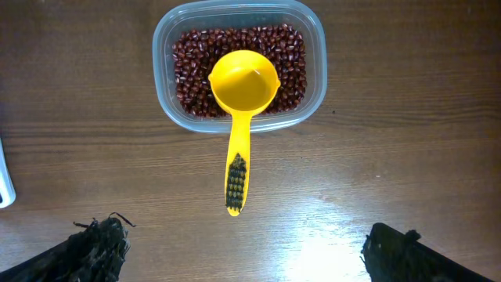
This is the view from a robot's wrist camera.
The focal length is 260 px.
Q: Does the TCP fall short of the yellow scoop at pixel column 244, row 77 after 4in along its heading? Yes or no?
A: Yes
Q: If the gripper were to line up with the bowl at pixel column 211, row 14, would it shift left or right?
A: From what I can see, left.
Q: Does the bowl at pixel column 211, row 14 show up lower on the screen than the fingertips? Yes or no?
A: No.
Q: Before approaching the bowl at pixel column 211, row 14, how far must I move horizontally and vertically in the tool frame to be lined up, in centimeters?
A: It's 3.5cm left and 8.0cm up in the gripper's frame.
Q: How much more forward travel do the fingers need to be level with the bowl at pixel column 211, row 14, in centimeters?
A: Roughly 19.0cm.
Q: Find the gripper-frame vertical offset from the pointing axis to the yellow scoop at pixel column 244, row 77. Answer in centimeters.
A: The gripper should go 2.4cm up.
